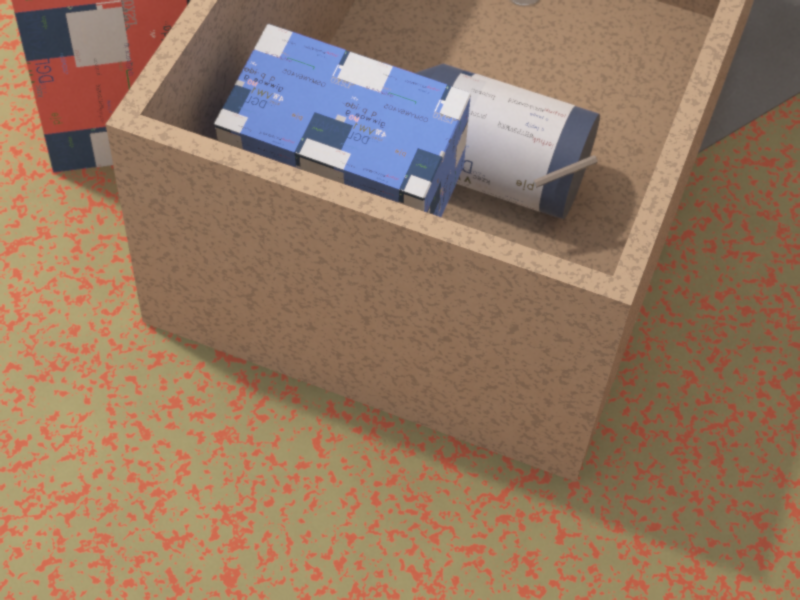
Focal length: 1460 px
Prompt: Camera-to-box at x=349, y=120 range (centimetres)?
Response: Roughly 74.4cm

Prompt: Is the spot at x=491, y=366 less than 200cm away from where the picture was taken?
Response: Yes

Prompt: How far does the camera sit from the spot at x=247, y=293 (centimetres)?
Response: Roughly 76.2cm

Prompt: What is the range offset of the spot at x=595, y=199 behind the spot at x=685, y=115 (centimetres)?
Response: Roughly 18.2cm

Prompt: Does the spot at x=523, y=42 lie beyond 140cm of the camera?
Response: No

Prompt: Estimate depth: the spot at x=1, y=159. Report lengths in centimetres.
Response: Roughly 89.5cm

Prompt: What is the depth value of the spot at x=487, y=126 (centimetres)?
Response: Roughly 84.0cm

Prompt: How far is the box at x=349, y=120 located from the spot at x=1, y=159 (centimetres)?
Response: Roughly 26.6cm

